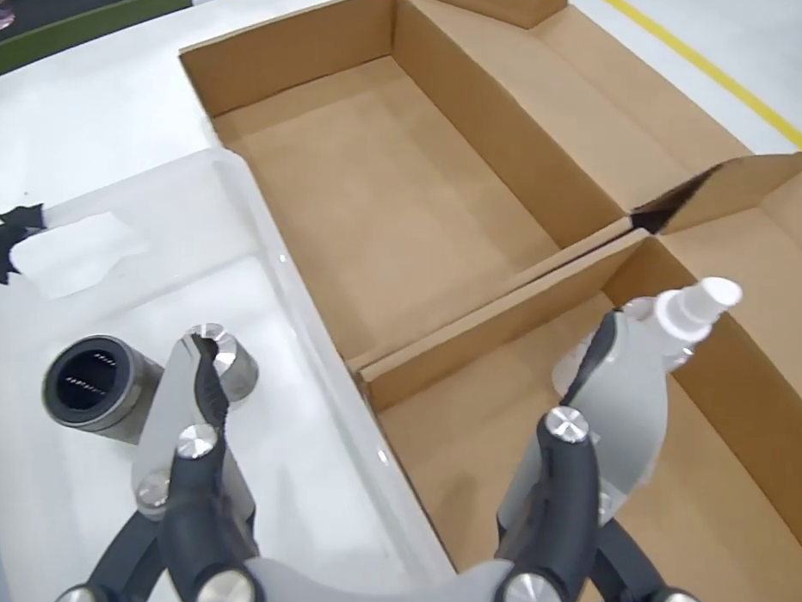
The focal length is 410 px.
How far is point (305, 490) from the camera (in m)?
0.263
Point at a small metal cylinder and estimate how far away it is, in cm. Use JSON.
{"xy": [104, 370], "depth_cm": 24.5}
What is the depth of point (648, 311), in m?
0.194
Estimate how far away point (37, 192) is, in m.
0.361
